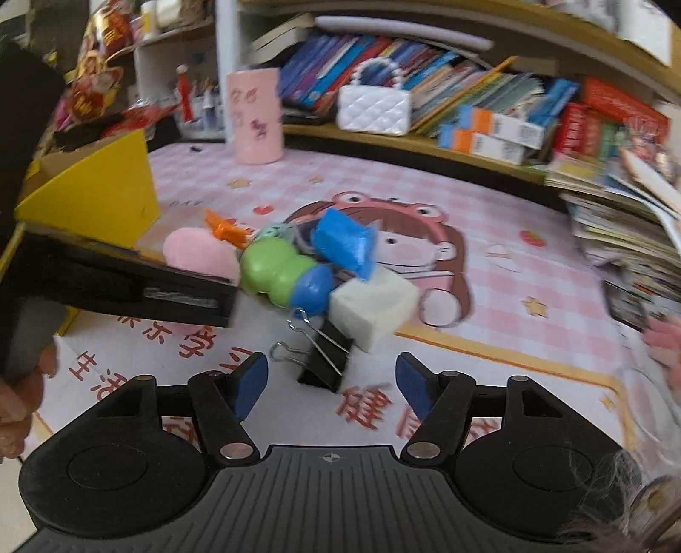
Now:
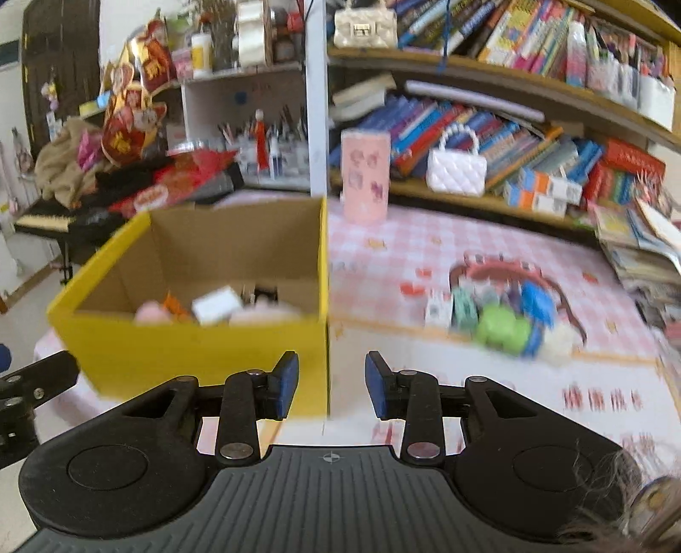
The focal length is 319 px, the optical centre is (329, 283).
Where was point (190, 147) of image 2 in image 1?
[140, 105]
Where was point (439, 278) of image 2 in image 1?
[278, 215]
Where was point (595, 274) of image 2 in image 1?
[545, 235]
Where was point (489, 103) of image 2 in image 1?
[417, 30]
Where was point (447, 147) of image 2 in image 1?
[362, 82]
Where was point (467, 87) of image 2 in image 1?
[395, 19]
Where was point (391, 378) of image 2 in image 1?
on the gripper
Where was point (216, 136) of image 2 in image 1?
[170, 94]
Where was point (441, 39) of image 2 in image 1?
out of view
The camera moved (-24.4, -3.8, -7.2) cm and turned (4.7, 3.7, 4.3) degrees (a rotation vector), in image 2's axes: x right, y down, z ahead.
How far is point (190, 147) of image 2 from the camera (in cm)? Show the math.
Same point in image 1: (140, 105)
Lens distortion: too large to triangulate
Depth ≈ 79.4 cm
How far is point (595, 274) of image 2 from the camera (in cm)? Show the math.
Same point in image 1: (545, 235)
Lens distortion: too large to triangulate
Depth ≈ 44.7 cm
